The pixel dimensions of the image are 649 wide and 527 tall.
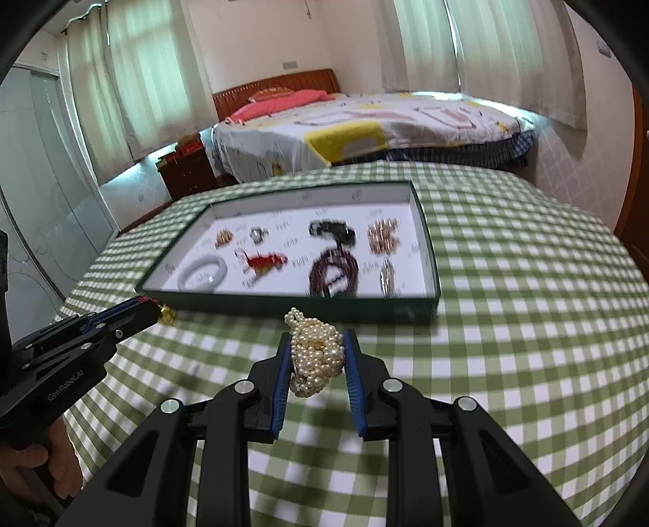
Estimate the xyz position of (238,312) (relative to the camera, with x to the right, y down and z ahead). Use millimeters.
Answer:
(-74, 32, 226)

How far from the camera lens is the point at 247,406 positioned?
70mm

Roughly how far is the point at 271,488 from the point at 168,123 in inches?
103.21

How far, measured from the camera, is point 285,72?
1959 mm

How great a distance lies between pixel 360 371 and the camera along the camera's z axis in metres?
0.085

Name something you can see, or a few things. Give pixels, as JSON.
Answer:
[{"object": "bunched pearl necklace", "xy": [316, 355]}, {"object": "small gold bell", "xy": [167, 315]}]

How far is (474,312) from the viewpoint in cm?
17.9

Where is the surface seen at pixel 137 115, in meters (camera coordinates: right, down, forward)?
(-1.618, -1.479, 1.438)

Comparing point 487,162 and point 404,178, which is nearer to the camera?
point 404,178

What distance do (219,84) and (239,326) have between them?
2.643m

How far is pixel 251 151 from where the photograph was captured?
879mm

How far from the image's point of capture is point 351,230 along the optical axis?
0.273 m

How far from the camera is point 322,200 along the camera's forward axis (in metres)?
0.351

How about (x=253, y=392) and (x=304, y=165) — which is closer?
(x=253, y=392)

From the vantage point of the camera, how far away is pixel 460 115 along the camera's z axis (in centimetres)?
76.8

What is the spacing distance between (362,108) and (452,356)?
1.018 meters

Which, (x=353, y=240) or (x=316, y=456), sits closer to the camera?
(x=316, y=456)

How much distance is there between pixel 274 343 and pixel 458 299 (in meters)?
0.165
